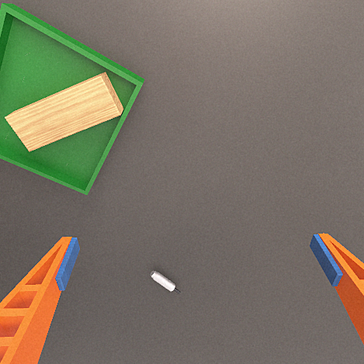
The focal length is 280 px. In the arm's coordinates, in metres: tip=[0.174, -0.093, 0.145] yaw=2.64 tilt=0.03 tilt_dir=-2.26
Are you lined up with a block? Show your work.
Block: pixel (66, 113)
Where the gripper would land: (182, 132)
Gap right in the image ≈ -0.090 m
Gap up in the image ≈ 0.025 m
Image right, in the arm's axes = (cos(yaw), sin(yaw)) = (cos(2.64), sin(2.64)) = (-0.877, 0.481)
Image up, in the arm's axes = (-sin(yaw), cos(yaw)) = (-0.481, -0.877)
Move = gap right × image right + gap up × image up = -0.090 × (-0.877, 0.481) + 0.025 × (-0.481, -0.877) = (0.067, -0.065) m
Target = tip + move = (0.174, -0.093) + (0.067, -0.065) = (0.241, -0.158) m
Length of the move = √(0.067² + (-0.065)²) = 0.093 m
Lined up (within 0.02 m)? 0.093 ≥ 0.02, so no
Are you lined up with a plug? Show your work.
Plug: pixel (164, 282)
Where the gripper would land: (182, 132)
Gap right in the image ≈ -0.021 m
Gap up in the image ≈ -0.182 m
Image right, in the arm's axes = (cos(yaw), sin(yaw)) = (cos(2.64), sin(2.64)) = (-0.877, 0.481)
Image up, in the arm's axes = (-sin(yaw), cos(yaw)) = (-0.481, -0.877)
Move = gap right × image right + gap up × image up = -0.021 × (-0.877, 0.481) + (-0.182) × (-0.481, -0.877) = (0.106, 0.150) m
Target = tip + move = (0.174, -0.093) + (0.106, 0.150) = (0.280, 0.057) m
Length of the move = √(0.106² + 0.150²) = 0.184 m
Lined up (within 0.02 m)? 0.184 ≥ 0.02, so no
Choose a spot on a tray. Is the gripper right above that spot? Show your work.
Tray: pixel (35, 78)
Where the gripper would land: (182, 132)
Gap right in the image ≈ -0.115 m
Gap up in the image ≈ 0.046 m
Image right, in the arm's axes = (cos(yaw), sin(yaw)) = (cos(2.64), sin(2.64)) = (-0.877, 0.481)
Image up, in the arm's axes = (-sin(yaw), cos(yaw)) = (-0.481, -0.877)
Move = gap right × image right + gap up × image up = -0.115 × (-0.877, 0.481) + 0.046 × (-0.481, -0.877) = (0.079, -0.096) m
Target = tip + move = (0.174, -0.093) + (0.079, -0.096) = (0.253, -0.189) m
Length of the move = √(0.079² + (-0.096)²) = 0.124 m
Lined up (within 0.02 m)? 0.124 ≥ 0.02, so no
